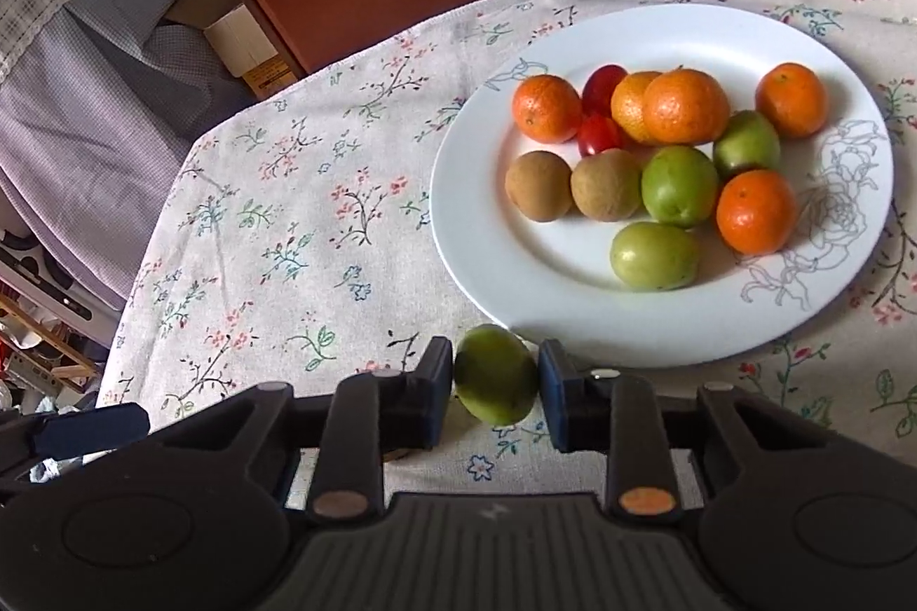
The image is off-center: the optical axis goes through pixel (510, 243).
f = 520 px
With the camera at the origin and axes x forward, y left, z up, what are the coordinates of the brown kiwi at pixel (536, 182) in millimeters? (200, -16, 18)
